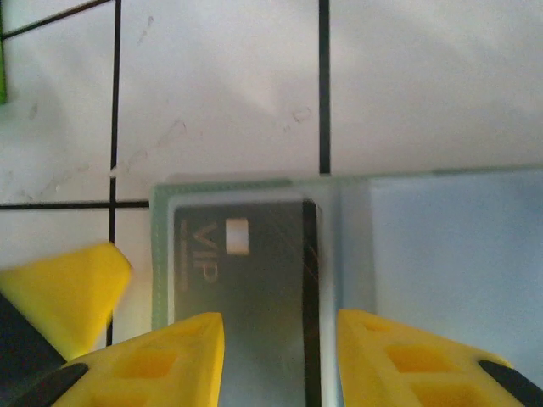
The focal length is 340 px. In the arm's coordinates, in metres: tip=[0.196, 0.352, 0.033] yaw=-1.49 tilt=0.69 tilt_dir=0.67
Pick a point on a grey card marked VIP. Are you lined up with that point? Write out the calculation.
Grey card marked VIP: pixel (246, 271)
Spot straight below the gripper: (291, 322)
Offset right in the picture ≈ -0.015 m
Offset up in the picture ≈ 0.015 m
Picture right, in the arm's axes = (cos(yaw), sin(yaw)) = (cos(-1.49), sin(-1.49)) = (0.081, -0.997)
Picture up, in the arm's axes = (-sin(yaw), cos(yaw)) = (0.997, 0.081)
Move = offset right × picture right + offset up × picture up = -0.015 × (0.081, -0.997) + 0.015 × (0.997, 0.081) = (0.014, 0.016) m
New position = tip + move = (0.196, 0.352) + (0.014, 0.016) = (0.210, 0.368) m
Distance to move = √(0.014² + 0.016²) = 0.021 m
Lined up (within 0.02 m)? 0.021 ≥ 0.02, so no
